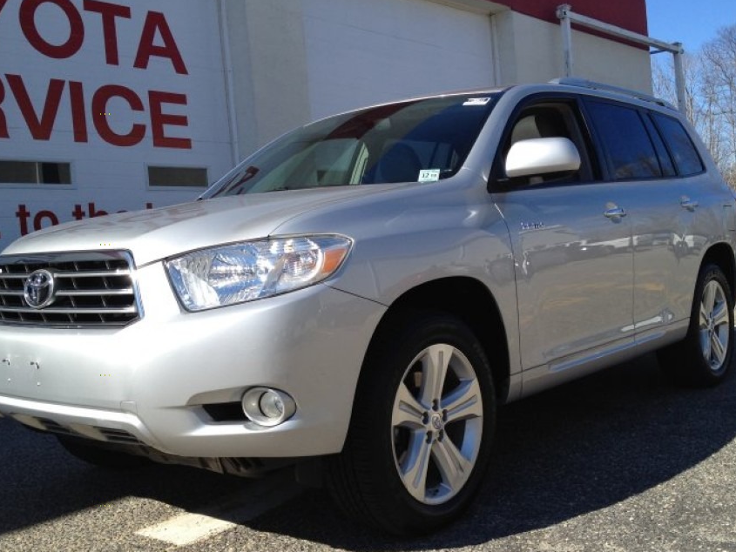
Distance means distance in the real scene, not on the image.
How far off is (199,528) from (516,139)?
2219mm

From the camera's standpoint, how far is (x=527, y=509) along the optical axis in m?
3.13

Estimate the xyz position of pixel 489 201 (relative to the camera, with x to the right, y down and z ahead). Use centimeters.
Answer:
(50, -31, 330)

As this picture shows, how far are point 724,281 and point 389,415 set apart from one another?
3.39 m

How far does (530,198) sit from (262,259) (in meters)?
1.42

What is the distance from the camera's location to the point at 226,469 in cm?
270

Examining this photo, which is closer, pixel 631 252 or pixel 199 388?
pixel 199 388

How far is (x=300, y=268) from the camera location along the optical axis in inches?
102

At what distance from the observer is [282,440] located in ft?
8.26

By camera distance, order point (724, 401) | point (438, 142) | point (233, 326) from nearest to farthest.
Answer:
1. point (233, 326)
2. point (438, 142)
3. point (724, 401)

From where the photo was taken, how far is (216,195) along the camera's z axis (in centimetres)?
424

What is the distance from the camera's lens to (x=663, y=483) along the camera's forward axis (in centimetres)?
335

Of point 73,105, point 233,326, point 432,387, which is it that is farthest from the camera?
point 73,105

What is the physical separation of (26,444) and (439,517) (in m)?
2.87

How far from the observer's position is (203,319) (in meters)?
2.51

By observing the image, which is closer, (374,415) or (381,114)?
(374,415)

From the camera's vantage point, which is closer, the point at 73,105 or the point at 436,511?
the point at 436,511

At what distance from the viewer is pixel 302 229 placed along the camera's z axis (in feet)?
8.67

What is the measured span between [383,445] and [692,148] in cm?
367

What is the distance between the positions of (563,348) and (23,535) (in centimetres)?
239

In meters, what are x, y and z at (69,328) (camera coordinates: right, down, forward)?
(-1.03, 0.18, 2.77)

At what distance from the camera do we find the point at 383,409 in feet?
8.80

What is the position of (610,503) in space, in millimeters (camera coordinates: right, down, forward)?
(955, 898, 3166)
